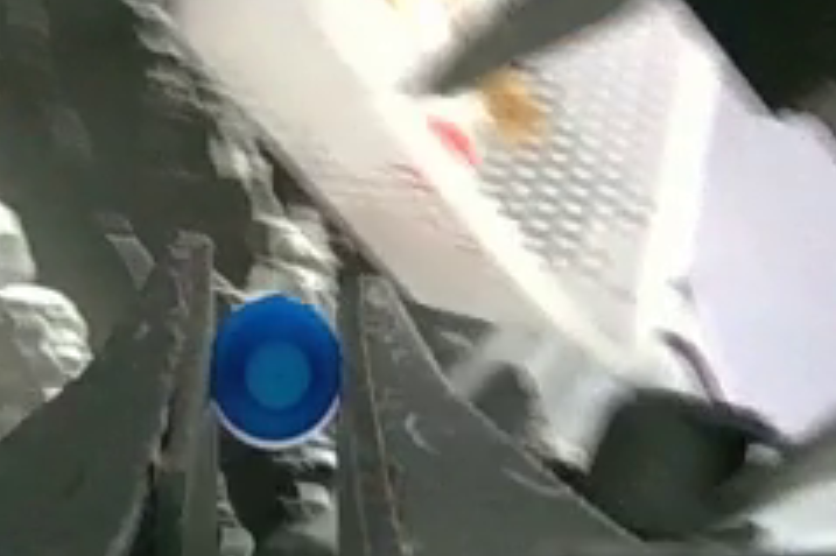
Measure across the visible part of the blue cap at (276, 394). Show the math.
True size ≈ 1.4 cm
Edges: (276, 295), (276, 449)
Apparent size = 449 - 295 = 154 px
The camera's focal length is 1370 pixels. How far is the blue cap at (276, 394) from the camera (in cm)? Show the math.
Distance from the camera = focal length × true size / apparent size = 1370 × 1.4 / 154 = 12.5 cm
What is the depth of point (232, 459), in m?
0.517
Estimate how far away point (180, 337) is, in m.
0.119
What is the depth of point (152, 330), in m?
0.120
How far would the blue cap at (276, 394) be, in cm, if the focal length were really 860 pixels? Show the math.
Distance from the camera = focal length × true size / apparent size = 860 × 1.4 / 154 = 7.8 cm
